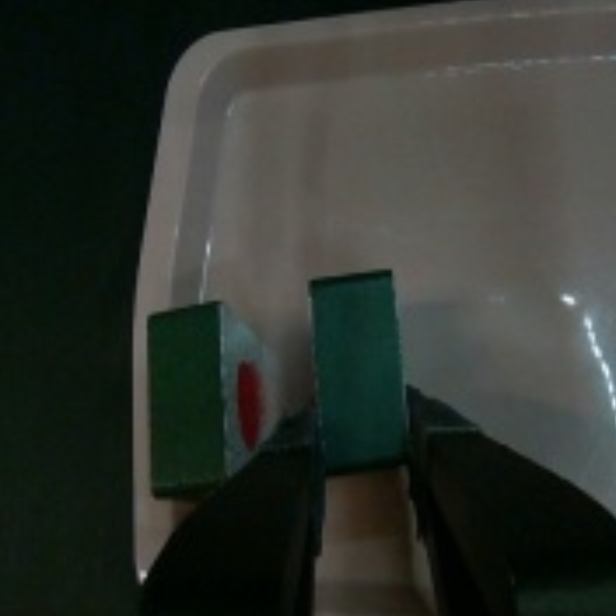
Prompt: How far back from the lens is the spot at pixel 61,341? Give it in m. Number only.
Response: 0.197

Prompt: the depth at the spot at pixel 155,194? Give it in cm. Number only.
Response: 19.2

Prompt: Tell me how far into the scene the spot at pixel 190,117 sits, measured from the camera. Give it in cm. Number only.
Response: 19.9

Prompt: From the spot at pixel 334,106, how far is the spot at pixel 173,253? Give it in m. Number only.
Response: 0.070

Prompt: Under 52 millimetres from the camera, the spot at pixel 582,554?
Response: No

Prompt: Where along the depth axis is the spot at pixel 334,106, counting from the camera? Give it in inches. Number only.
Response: 8.0

